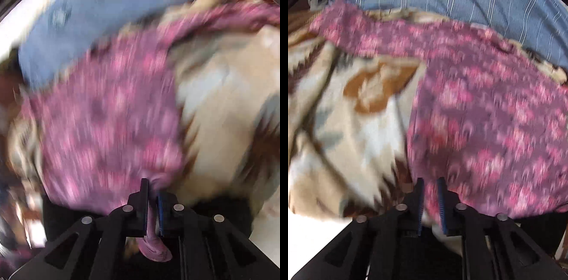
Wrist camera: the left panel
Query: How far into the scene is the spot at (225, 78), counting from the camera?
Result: 15.3 cm.
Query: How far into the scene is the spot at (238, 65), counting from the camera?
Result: 14.5 cm.
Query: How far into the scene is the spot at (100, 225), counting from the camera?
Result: 6.4 cm.
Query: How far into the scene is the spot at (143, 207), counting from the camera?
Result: 7.9 cm.
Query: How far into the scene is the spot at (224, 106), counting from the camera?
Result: 15.0 cm.
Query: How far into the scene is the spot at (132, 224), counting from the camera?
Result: 6.6 cm.
